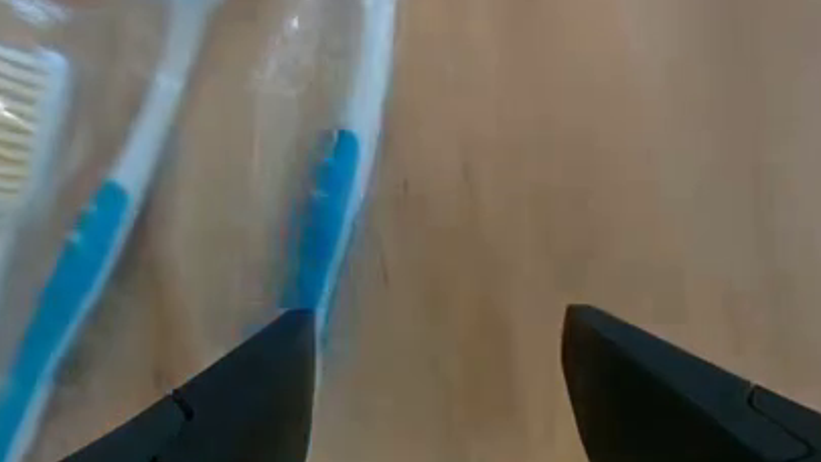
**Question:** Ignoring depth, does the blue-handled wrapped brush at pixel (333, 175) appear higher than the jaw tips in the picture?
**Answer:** yes

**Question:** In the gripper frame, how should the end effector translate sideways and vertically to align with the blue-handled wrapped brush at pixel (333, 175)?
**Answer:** 2.0 cm left / 2.4 cm up

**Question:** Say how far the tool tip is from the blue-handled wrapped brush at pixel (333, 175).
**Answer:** 3.5 cm

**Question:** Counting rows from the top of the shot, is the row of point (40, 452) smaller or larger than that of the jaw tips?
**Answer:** larger

